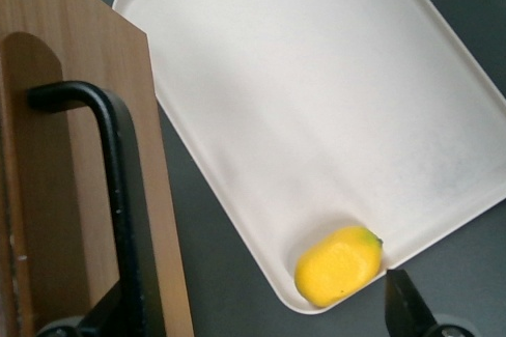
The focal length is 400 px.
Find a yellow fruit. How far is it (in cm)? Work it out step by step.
Pixel: (342, 262)
Opposite edges: (299, 292), (378, 238)
Apparent span = √((378 − 299)² + (292 − 238)²) = 96 px
Actual span ≈ 8.1 cm
Depth = focal length × actual span ÷ apparent span = 400 × 8.1 ÷ 96 = 33.8 cm
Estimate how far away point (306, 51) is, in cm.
39.1
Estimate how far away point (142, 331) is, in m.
0.12
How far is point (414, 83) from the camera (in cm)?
37.2
